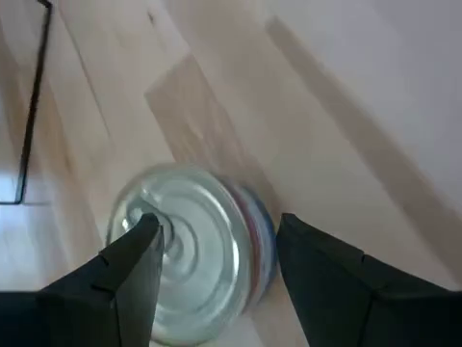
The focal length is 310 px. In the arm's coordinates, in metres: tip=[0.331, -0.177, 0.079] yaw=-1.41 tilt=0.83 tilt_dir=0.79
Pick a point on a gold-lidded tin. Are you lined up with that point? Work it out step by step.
Gold-lidded tin: pixel (192, 253)
Going straight down, the gripper lands at: (251, 237)
Gap right in the image ≈ -0.028 m
Gap up in the image ≈ -0.006 m
Image right, in the arm's axes = (cos(yaw), sin(yaw)) = (cos(-1.41), sin(-1.41)) = (0.160, -0.987)
Image up, in the arm's axes = (-sin(yaw), cos(yaw)) = (0.987, 0.160)
Move = gap right × image right + gap up × image up = -0.028 × (0.160, -0.987) + (-0.006) × (0.987, 0.160) = (-0.010, 0.027) m
Goal = tip + move = (0.331, -0.177) + (-0.010, 0.027) = (0.321, -0.150) m
Length of the move = √((-0.010)² + 0.027²) = 0.029 m
Lined up (within 0.02 m)? 0.029 ≥ 0.02, so no
